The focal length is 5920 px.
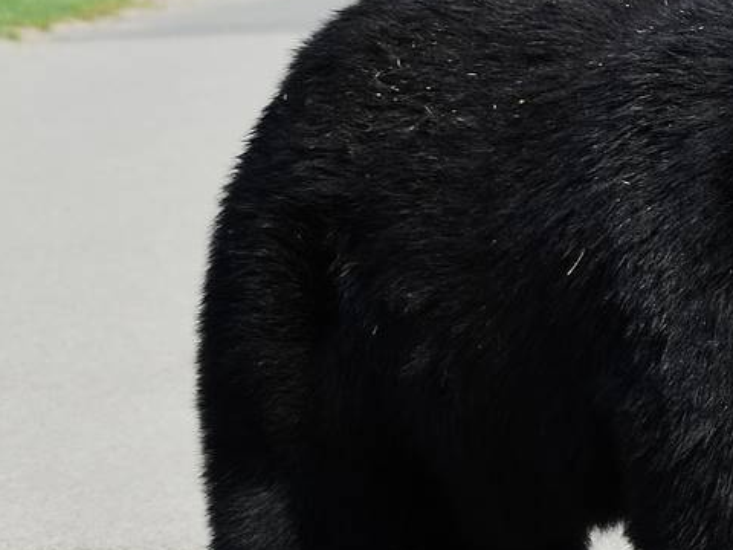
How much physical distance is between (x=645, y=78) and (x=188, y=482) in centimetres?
774

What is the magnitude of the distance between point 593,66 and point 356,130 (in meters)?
0.75

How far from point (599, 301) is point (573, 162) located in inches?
14.2

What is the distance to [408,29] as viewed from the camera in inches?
479

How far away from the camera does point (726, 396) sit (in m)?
10.6

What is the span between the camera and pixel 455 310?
11587 millimetres

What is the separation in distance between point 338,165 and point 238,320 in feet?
1.38

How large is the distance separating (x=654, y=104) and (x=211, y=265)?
5.49 ft

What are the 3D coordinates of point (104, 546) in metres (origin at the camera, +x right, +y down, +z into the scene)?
(-0.75, 0.78, 17.05)

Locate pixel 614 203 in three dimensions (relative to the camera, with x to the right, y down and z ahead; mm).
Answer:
(459, -131, 10945)

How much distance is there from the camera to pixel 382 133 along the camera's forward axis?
11.9m

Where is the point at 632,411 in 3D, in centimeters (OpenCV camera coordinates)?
(49, 25, 1078)

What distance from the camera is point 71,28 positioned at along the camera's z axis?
46658 millimetres

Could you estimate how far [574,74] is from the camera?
37.7ft

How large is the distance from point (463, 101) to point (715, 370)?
1389mm

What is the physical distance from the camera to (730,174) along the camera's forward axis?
1074cm

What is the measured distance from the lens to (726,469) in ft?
34.6

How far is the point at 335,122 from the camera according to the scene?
12091mm
